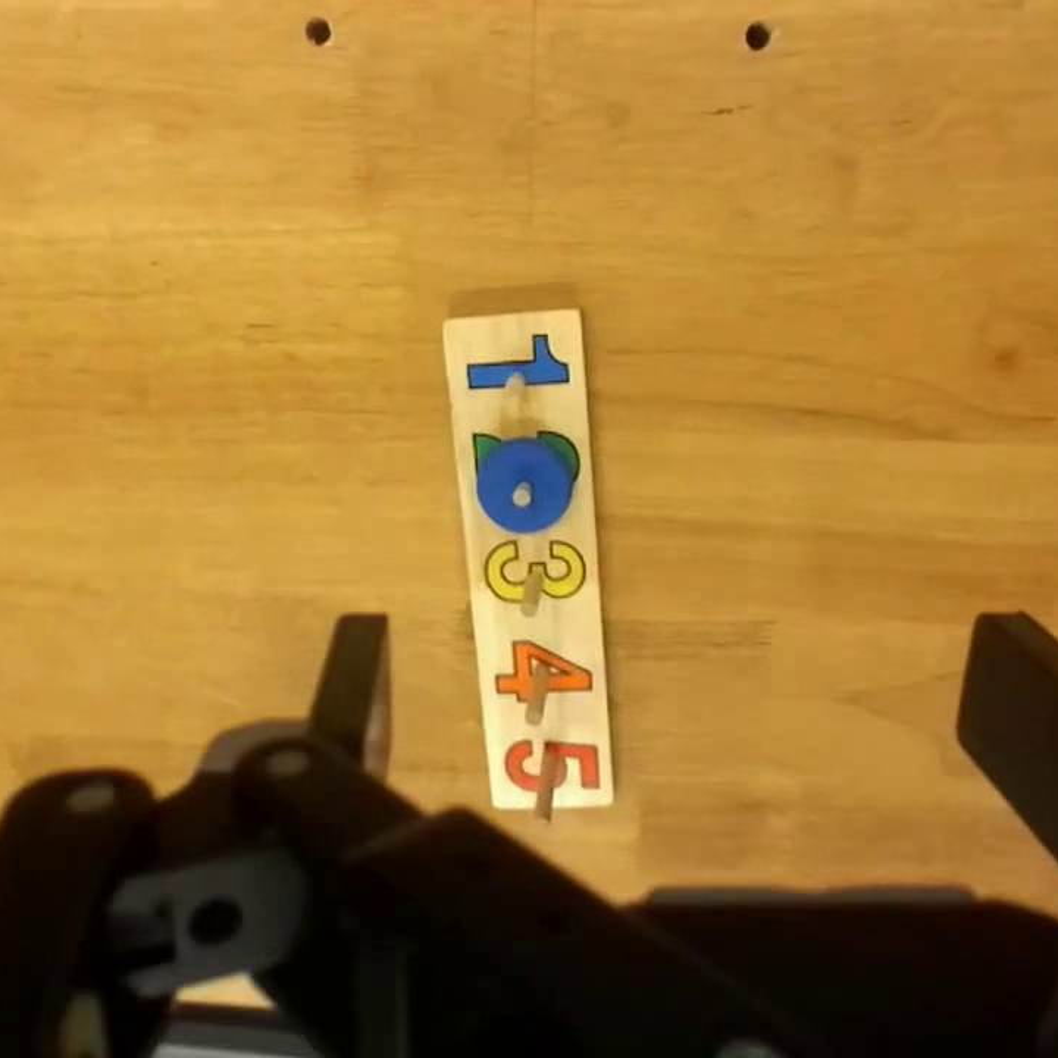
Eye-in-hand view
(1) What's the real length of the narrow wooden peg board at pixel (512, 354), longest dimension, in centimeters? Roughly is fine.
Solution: 22 centimetres
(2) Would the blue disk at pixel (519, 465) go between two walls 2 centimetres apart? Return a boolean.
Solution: false
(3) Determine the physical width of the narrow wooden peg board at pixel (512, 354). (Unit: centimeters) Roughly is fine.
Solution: 5 centimetres
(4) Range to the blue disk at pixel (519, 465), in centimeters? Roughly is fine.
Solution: 43 centimetres
